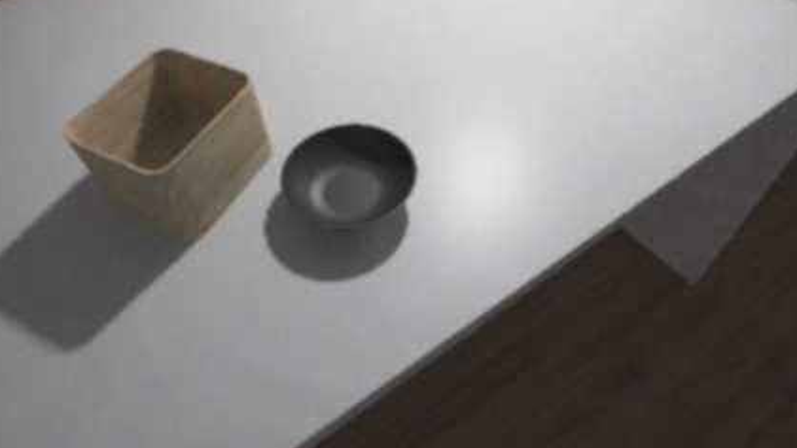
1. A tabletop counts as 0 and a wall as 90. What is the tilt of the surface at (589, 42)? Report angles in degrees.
0
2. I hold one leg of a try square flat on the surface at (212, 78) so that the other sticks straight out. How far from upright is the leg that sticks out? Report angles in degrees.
90
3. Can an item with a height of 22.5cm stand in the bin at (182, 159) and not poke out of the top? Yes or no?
No
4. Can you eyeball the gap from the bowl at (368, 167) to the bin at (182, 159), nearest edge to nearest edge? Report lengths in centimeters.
4.9
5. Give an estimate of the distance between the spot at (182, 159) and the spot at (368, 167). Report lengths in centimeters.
25.0
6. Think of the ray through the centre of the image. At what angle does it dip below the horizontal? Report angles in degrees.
55
